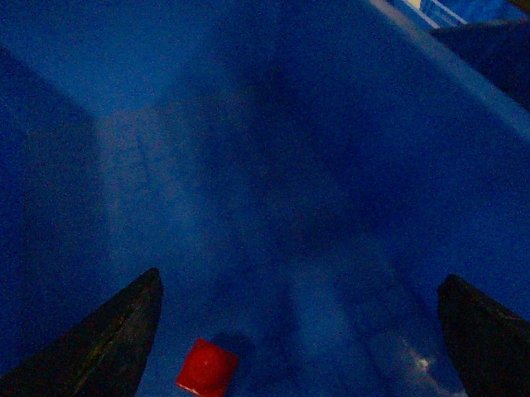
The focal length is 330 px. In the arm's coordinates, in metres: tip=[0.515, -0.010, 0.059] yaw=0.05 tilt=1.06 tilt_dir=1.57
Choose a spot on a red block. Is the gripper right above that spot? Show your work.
Red block: at (208, 366)
Going straight down, the gripper lands at: (263, 349)
Error right in the image: about -0.037 m
Error up in the image: about -0.016 m
Image right, in the arm's axes = (cos(yaw), sin(yaw)) = (cos(0.05), sin(0.05)) = (0.999, 0.050)
Image up, in the arm's axes = (-sin(yaw), cos(yaw)) = (-0.050, 0.999)
Move = error right * image right + error up * image up = -0.037 * (0.999, 0.050) + (-0.016) * (-0.050, 0.999) = (-0.036, -0.018) m
New position = tip + move = (0.515, -0.010) + (-0.036, -0.018) = (0.479, -0.028) m
Distance to move = sqrt((-0.036)^2 + (-0.018)^2) = 0.040 m
Lined up (within 0.02 m)? 0.040 >= 0.02, so no
